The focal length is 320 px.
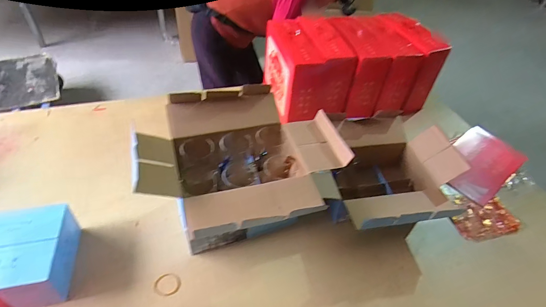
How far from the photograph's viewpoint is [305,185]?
71.6cm

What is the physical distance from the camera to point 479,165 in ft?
3.508

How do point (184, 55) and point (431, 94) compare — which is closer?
point (431, 94)

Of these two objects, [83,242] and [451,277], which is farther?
[451,277]

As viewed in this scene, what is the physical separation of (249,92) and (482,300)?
2.785ft

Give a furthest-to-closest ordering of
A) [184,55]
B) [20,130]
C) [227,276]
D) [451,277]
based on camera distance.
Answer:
[184,55] → [20,130] → [451,277] → [227,276]

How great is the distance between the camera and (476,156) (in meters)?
1.096

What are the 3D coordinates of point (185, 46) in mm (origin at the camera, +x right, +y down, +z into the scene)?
(-727, -894, 2686)

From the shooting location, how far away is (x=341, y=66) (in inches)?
43.16

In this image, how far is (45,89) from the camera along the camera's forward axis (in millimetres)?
1995

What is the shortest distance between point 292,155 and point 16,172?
842mm

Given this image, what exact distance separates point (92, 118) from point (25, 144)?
21.4 cm

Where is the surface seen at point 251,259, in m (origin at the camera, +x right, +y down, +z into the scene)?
(-0.055, 0.269, 0.821)

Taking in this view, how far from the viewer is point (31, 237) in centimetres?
71.0

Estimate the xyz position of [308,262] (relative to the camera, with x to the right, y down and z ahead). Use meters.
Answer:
(0.091, 0.283, 0.840)

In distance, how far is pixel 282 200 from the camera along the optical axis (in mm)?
685

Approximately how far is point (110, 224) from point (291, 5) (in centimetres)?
110.1

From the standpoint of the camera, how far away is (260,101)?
0.908 metres

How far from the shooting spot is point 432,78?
121.8 cm

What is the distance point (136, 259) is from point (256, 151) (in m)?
0.409

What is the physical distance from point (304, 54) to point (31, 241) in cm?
90.6

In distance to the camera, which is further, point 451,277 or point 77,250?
point 451,277

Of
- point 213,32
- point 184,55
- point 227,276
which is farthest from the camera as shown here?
point 184,55
